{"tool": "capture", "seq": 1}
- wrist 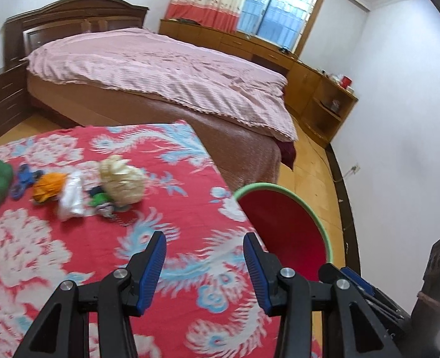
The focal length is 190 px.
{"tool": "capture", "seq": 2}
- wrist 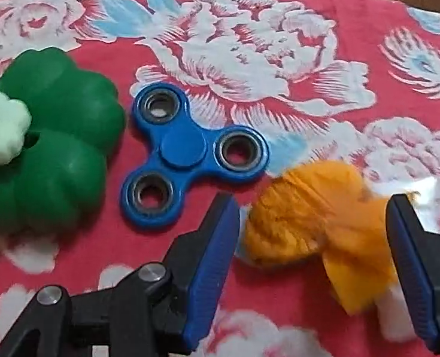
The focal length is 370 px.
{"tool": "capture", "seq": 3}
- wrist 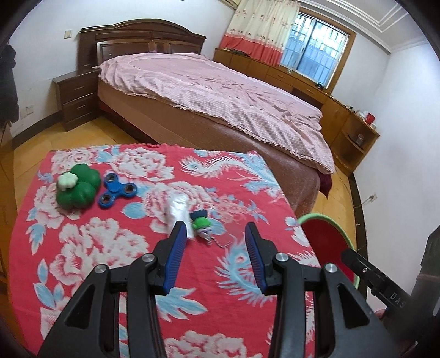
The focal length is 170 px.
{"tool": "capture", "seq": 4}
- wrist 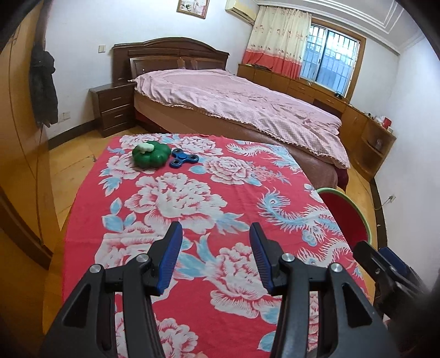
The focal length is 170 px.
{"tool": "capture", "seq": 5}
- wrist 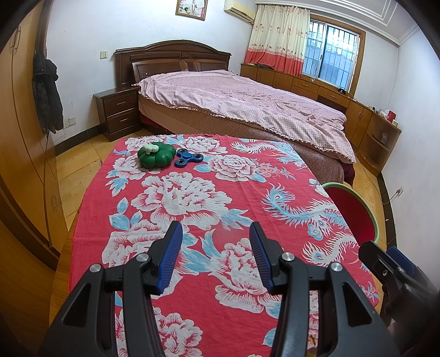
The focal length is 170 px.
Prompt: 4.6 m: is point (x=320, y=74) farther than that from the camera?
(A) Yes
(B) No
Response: (B)

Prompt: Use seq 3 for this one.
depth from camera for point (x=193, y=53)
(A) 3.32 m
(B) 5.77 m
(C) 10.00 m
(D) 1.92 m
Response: (D)

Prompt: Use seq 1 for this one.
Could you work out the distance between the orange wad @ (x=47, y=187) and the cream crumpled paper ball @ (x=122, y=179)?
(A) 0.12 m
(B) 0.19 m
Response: (A)

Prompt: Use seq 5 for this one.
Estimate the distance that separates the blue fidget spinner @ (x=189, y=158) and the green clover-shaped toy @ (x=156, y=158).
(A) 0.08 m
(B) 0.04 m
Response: (A)

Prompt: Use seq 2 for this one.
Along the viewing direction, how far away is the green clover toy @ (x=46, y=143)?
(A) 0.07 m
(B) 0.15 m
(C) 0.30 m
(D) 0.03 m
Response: (B)

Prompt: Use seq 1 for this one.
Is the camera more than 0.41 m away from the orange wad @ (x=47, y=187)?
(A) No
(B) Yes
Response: (A)

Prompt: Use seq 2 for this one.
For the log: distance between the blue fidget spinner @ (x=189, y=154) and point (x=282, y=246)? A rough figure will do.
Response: 0.06 m.

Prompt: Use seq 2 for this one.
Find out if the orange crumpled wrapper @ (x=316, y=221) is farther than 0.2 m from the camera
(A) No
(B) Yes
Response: (A)

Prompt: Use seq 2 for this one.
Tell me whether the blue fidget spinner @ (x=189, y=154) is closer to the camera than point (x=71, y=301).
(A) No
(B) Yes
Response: (A)

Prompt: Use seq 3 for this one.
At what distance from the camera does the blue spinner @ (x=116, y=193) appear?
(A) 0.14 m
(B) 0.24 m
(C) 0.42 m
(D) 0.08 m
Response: (B)

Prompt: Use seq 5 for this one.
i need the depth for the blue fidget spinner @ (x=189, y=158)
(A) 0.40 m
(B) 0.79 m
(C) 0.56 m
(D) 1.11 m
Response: (A)

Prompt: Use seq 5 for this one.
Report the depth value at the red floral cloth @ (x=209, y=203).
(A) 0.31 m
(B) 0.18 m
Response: (A)

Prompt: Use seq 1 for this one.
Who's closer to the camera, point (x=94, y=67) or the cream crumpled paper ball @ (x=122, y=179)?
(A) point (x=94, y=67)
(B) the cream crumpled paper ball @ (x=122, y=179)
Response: (B)

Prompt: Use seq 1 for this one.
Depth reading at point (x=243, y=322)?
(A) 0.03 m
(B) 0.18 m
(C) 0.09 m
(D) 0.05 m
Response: (B)

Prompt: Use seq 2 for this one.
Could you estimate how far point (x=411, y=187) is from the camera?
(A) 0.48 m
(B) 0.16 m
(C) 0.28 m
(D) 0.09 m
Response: (B)

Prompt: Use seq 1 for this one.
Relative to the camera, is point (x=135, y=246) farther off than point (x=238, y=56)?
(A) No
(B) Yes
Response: (A)

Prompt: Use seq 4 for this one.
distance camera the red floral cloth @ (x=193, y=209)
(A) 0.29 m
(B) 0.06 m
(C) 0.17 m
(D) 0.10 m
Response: (A)

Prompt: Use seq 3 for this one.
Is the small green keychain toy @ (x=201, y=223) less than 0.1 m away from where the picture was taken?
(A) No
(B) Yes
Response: (A)

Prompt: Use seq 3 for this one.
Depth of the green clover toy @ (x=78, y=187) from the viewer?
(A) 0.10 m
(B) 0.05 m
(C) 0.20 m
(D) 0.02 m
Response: (C)

